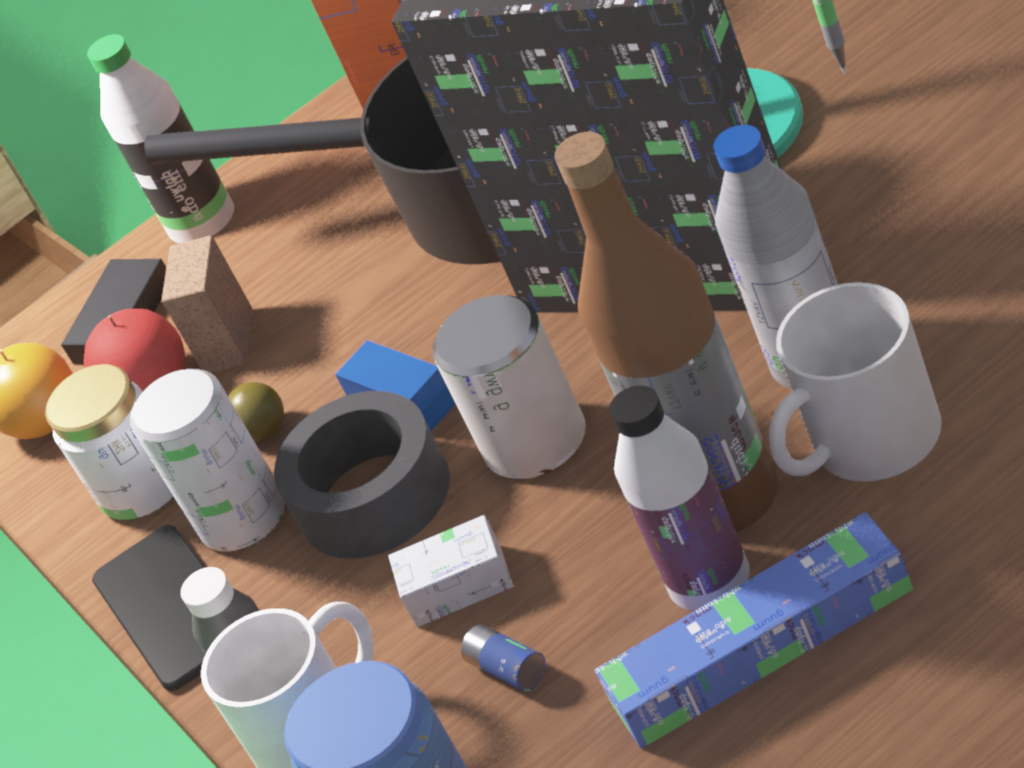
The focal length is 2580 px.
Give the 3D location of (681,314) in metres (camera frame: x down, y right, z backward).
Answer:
(-0.041, 0.100, -1.529)

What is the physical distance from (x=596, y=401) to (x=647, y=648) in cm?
26.4

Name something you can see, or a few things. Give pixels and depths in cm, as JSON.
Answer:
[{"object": "can", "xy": [509, 386], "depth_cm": 168.0}, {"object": "bottle", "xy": [767, 237], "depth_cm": 162.4}]

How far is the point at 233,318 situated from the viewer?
1924mm

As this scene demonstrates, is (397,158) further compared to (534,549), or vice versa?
(397,158)

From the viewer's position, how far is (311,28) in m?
3.79

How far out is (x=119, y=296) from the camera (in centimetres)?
199.9

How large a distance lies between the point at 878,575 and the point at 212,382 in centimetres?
47.2

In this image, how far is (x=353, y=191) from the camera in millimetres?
2034

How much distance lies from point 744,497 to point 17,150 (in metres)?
2.39

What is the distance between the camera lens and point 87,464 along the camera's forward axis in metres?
1.80

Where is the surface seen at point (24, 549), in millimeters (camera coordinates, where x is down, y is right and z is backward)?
(120, -352, -1867)

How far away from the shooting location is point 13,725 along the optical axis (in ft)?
9.77

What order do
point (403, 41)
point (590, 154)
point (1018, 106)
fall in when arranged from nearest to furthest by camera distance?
point (590, 154) < point (403, 41) < point (1018, 106)

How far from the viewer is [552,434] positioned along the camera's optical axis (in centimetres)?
171.9

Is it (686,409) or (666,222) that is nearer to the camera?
(686,409)

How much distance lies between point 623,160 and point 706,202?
2.45 inches

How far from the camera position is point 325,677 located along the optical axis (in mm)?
1503
